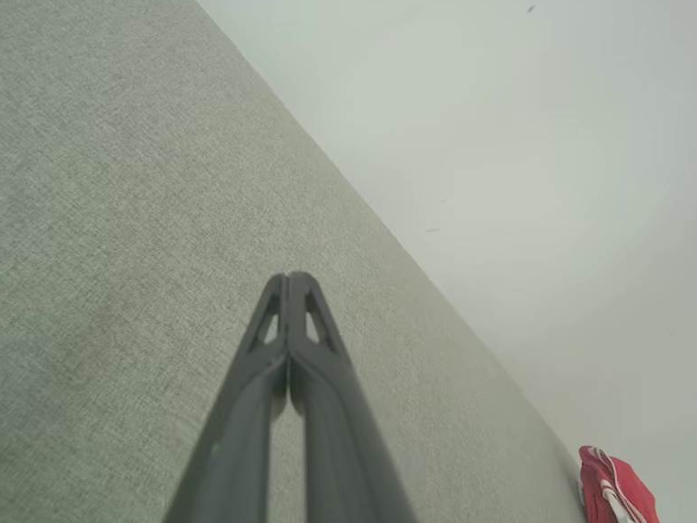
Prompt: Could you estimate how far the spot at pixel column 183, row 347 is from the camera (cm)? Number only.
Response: 18.3

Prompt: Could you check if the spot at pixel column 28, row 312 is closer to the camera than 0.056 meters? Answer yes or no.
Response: No.

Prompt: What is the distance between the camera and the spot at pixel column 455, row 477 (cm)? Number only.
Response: 32.2

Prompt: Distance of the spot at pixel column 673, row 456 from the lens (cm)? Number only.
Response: 94.2

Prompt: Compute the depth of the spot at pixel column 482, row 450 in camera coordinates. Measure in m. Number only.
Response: 0.385

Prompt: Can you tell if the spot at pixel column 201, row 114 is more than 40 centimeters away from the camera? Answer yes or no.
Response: No.

